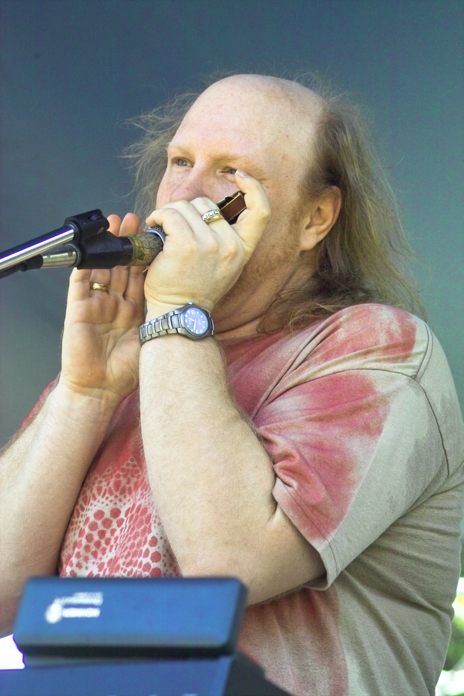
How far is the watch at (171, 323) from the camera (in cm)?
348.0
